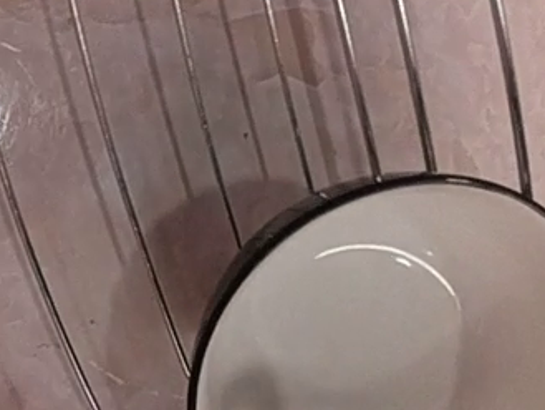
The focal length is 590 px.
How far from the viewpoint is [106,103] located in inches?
7.06

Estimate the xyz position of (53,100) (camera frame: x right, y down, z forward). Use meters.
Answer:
(-0.067, -0.032, 0.170)

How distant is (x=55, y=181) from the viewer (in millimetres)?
173

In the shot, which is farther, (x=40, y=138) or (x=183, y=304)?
(x=183, y=304)

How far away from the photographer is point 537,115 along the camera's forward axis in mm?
298

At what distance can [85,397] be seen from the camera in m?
0.181

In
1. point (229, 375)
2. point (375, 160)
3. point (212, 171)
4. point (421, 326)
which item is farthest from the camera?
point (375, 160)

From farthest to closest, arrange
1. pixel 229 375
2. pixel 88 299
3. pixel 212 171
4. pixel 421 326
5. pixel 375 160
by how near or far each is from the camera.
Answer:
1. pixel 375 160
2. pixel 212 171
3. pixel 88 299
4. pixel 421 326
5. pixel 229 375

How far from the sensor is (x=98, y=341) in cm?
18.3

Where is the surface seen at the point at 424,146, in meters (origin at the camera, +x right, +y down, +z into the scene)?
(0.066, -0.026, 0.250)

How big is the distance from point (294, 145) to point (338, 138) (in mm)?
21

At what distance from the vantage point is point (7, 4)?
15.9 cm

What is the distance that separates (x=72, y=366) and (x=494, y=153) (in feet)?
0.715

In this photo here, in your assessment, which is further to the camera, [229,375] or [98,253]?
[98,253]

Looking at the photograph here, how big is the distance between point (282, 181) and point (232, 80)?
0.136 ft

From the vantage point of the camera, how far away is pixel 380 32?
23.4cm

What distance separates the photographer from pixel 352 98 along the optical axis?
229 mm

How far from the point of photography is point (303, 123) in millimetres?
218

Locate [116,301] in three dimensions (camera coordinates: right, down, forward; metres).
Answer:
(-0.051, 0.031, 0.186)

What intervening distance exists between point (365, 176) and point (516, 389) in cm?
11.1

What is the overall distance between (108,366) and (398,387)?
9.5 cm

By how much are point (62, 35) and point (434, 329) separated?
0.142 meters

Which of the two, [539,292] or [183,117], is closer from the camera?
[539,292]
